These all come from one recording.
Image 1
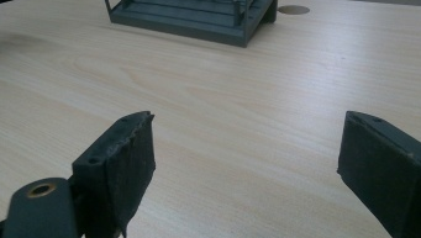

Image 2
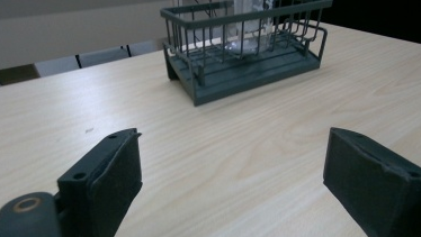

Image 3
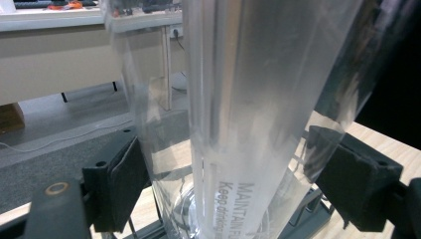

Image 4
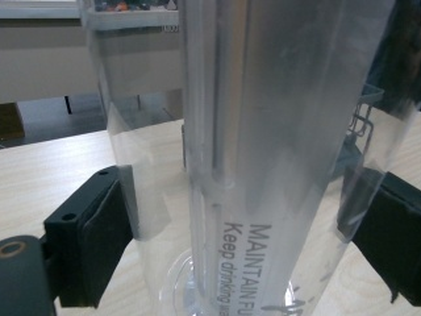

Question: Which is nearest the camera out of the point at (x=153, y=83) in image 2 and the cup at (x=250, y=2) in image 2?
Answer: The cup at (x=250, y=2) in image 2.

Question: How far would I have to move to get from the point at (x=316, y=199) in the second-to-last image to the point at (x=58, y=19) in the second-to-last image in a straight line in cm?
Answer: 133.6 cm

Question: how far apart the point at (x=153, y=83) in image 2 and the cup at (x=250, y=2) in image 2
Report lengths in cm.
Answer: I'd say 18.4 cm.

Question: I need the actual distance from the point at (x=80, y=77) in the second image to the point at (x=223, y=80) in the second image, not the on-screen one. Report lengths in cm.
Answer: That's roughly 24.2 cm.

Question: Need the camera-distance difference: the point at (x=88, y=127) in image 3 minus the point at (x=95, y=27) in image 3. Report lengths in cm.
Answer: 30.0 cm more distance.

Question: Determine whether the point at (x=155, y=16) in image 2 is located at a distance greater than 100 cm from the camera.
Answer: Yes

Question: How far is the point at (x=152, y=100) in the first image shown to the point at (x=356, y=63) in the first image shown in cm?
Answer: approx 20.7 cm

